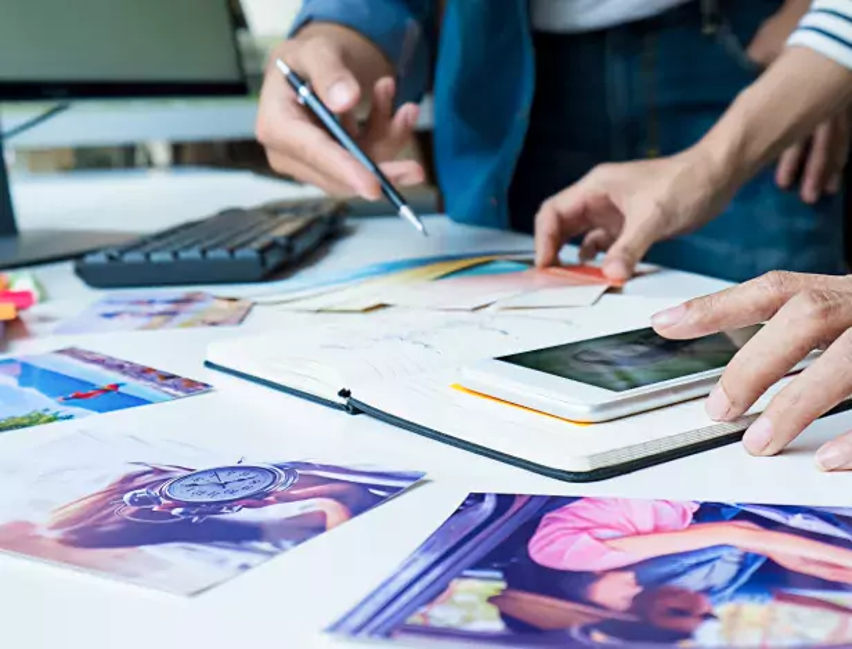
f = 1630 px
Between the printed photograph at (158,313) and the open notebook, which is at greater depth?
printed photograph
Which is at less depth: the surface at (198,49) or the black keyboard?
black keyboard
Work out how much farther the surface at (502,128) lies from the camera than the surface at (826,313) does. Give it in cm. Digits only.
57.6
